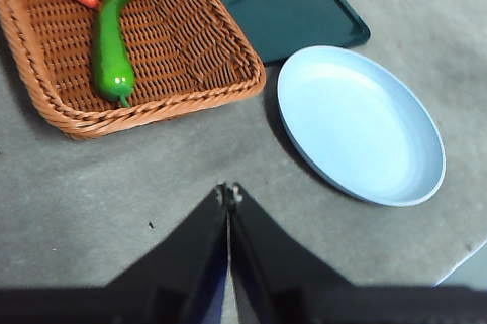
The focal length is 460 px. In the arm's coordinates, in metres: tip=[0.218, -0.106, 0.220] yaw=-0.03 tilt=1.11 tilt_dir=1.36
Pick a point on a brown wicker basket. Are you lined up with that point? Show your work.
Brown wicker basket: pixel (195, 62)
Going straight down, the gripper lands: below the picture
Error right in the picture ≈ 0.034 m
Error up in the picture ≈ 0.256 m
Picture right, in the arm's axes = (cos(yaw), sin(yaw)) = (cos(-0.03), sin(-0.03)) = (1.000, -0.030)
Picture up, in the arm's axes = (-sin(yaw), cos(yaw)) = (0.030, 1.000)
Move = error right × picture right + error up × picture up = 0.034 × (1.000, -0.030) + 0.256 × (0.030, 1.000) = (0.042, 0.255) m
New position = tip + move = (0.218, -0.106) + (0.042, 0.255) = (0.260, 0.149) m
Length of the move = √(0.042² + 0.255²) = 0.258 m
Lined up (within 0.02 m)? 0.258 ≥ 0.02, so no
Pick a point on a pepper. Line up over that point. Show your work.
Pepper: pixel (114, 79)
Going straight down, the gripper lands: below the picture
Error right in the picture ≈ -0.037 m
Error up in the picture ≈ 0.189 m
Picture right, in the arm's axes = (cos(yaw), sin(yaw)) = (cos(-0.03), sin(-0.03)) = (1.000, -0.030)
Picture up, in the arm's axes = (-sin(yaw), cos(yaw)) = (0.030, 1.000)
Move = error right × picture right + error up × picture up = -0.037 × (1.000, -0.030) + 0.189 × (0.030, 1.000) = (-0.031, 0.190) m
New position = tip + move = (0.218, -0.106) + (-0.031, 0.190) = (0.187, 0.084) m
Length of the move = √((-0.031)² + 0.190²) = 0.193 m
Lined up already (within 0.02 m)? 0.193 ≥ 0.02, so no
